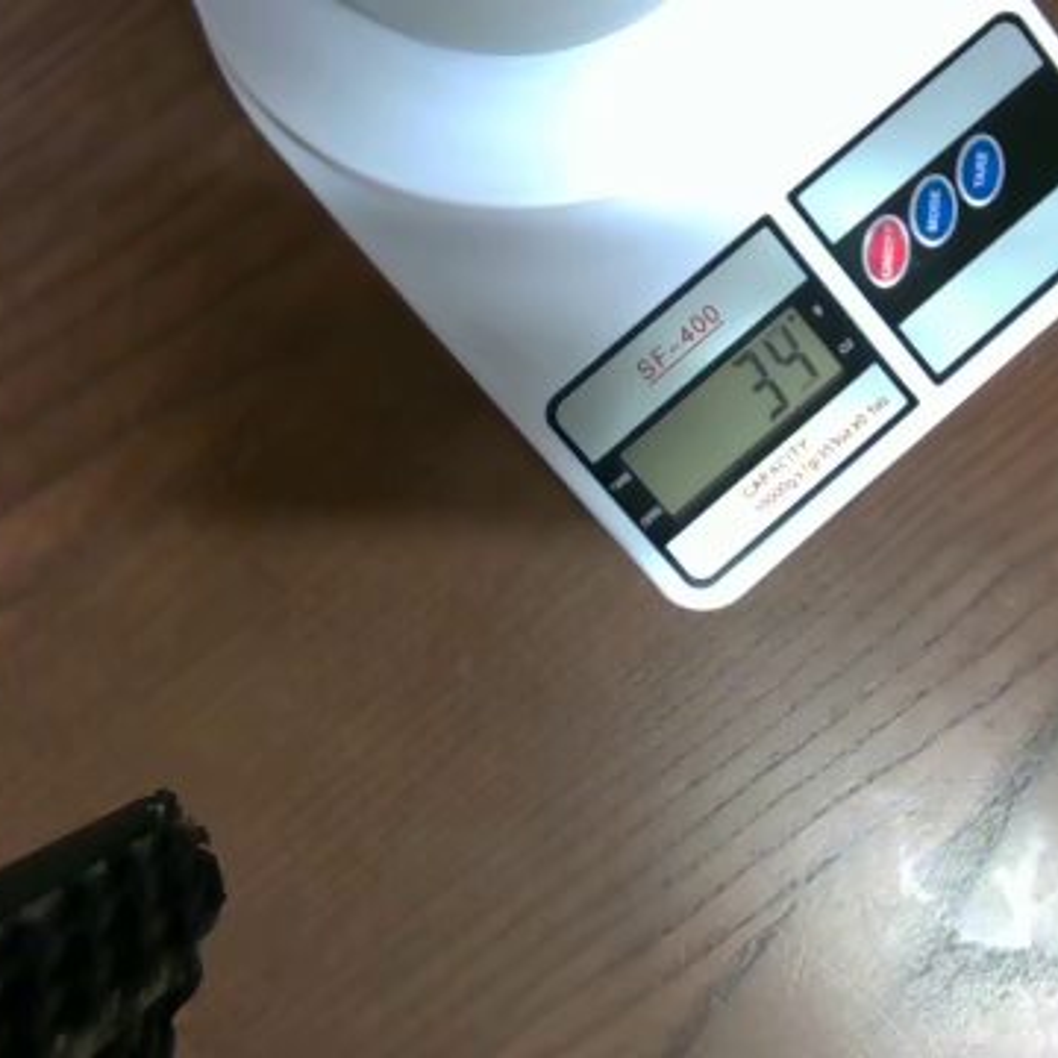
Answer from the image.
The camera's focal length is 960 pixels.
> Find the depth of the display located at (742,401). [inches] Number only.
8.5
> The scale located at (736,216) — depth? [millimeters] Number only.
213
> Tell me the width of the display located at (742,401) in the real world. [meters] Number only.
0.019
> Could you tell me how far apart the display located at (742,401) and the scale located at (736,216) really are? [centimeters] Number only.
4.1
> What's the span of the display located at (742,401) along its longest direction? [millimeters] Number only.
51
